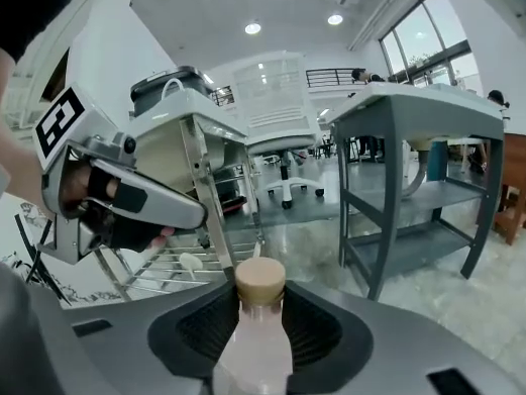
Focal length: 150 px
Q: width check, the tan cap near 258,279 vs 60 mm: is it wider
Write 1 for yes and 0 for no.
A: 0
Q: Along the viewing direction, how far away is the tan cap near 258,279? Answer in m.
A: 0.097 m.
